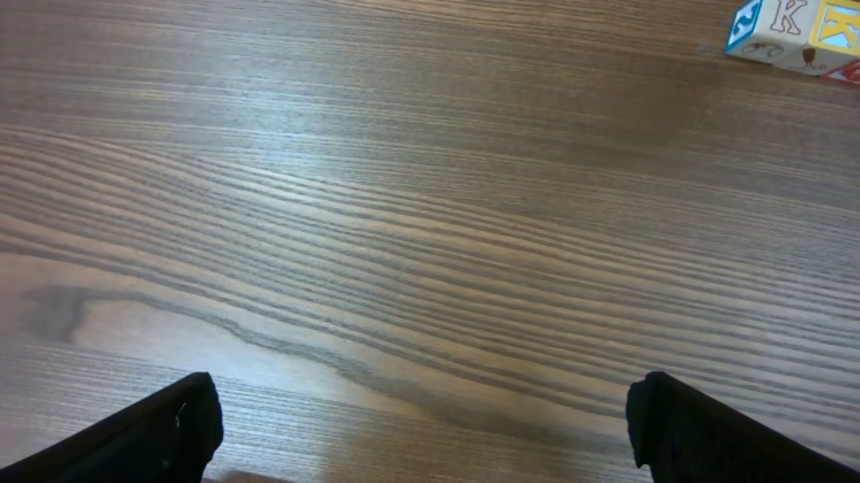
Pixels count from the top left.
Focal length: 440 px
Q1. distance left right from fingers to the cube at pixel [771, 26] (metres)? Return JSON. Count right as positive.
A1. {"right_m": 0.198}

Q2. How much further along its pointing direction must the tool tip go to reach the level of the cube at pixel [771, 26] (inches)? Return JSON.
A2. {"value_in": 8.2}

